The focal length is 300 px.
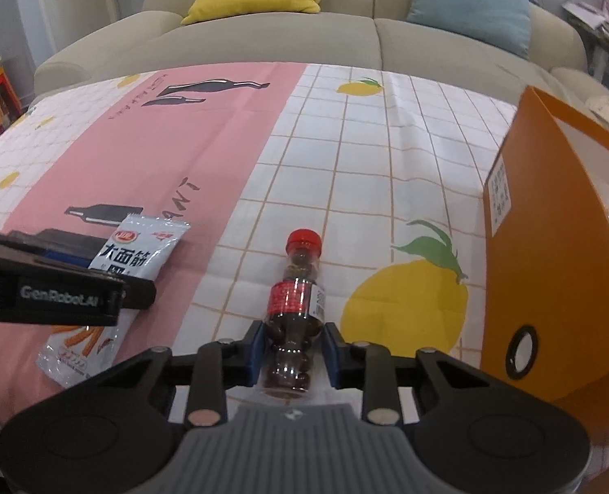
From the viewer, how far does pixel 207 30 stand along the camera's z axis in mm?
633

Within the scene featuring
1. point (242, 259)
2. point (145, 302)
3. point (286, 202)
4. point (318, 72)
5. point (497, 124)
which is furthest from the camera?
point (318, 72)

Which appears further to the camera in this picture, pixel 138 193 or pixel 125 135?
pixel 125 135

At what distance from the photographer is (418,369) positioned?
0.269 feet

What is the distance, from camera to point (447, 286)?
0.606 feet

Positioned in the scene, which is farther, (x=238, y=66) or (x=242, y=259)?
(x=238, y=66)

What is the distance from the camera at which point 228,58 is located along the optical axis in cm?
48.2

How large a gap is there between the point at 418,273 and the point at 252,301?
0.108 meters

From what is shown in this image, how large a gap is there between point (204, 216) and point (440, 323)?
181 mm

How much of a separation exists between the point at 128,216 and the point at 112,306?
0.424ft

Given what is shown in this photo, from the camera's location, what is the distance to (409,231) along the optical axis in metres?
0.214

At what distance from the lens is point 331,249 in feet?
0.668

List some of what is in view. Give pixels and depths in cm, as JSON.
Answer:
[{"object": "beige sofa", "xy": [299, 35], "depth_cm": 55.4}, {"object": "orange open box", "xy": [552, 268], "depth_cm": 10.7}, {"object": "tablecloth", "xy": [341, 167], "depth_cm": 25.9}]

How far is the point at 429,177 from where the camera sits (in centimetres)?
25.3

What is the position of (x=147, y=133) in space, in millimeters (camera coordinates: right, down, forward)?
(-183, -135, 307)

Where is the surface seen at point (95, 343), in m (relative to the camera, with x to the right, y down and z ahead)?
(-0.128, 0.058, 0.148)

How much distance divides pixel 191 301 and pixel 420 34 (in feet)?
2.822

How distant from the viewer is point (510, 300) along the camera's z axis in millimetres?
144
